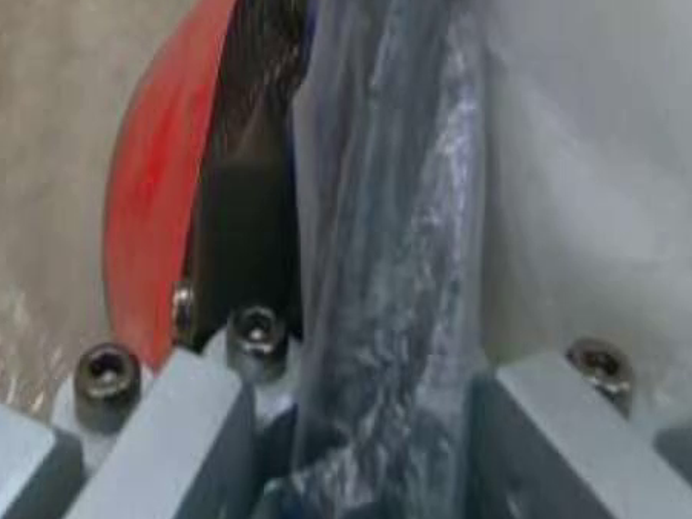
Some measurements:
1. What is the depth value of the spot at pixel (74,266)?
16.1 inches
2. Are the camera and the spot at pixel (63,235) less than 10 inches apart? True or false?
false
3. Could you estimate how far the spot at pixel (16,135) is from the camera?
16.2 inches
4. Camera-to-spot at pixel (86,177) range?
16.6 inches
